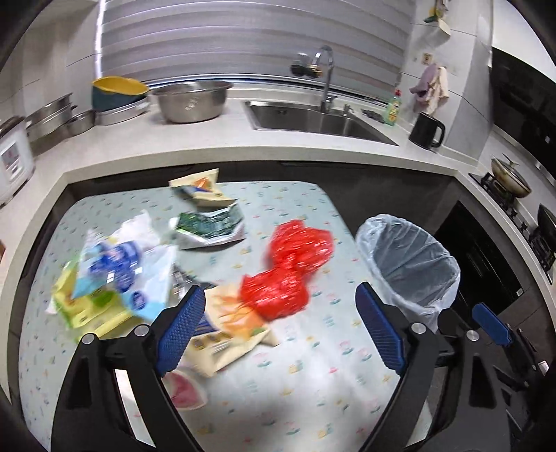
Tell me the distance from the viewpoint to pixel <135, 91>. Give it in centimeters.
62.9
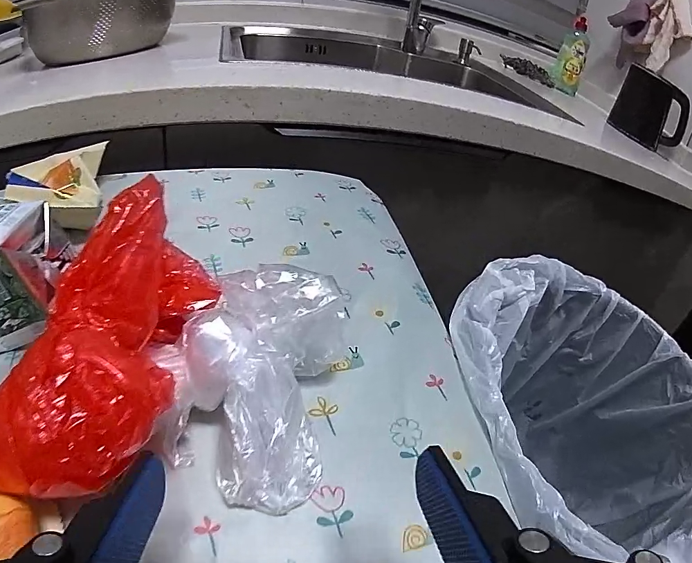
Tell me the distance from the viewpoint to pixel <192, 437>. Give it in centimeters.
17.4
